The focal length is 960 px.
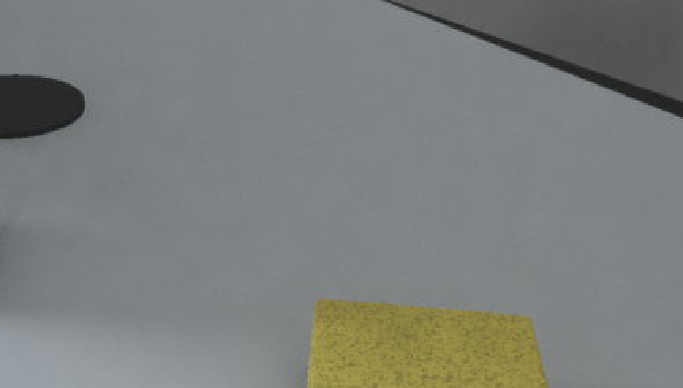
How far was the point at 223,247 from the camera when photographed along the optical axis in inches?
19.43

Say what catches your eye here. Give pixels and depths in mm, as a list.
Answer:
- coaster (27, 105): 620 mm
- sponge (426, 385): 358 mm

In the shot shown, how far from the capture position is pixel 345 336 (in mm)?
381

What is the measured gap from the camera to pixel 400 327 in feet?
1.28

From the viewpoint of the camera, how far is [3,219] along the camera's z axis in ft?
1.64

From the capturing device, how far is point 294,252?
49.5 centimetres
